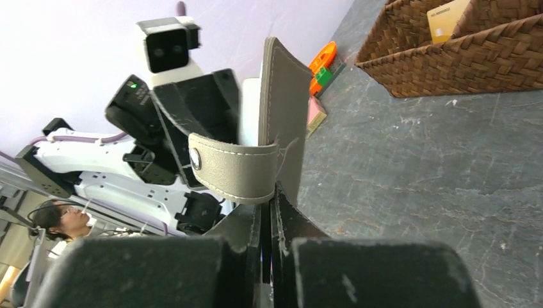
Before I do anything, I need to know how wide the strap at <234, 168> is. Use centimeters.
The strap at <234, 168>: about 2.1 cm.
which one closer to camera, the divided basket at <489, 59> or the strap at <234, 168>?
The closer one is the strap.
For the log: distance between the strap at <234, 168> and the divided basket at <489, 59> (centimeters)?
Around 23.8 cm, point to point.
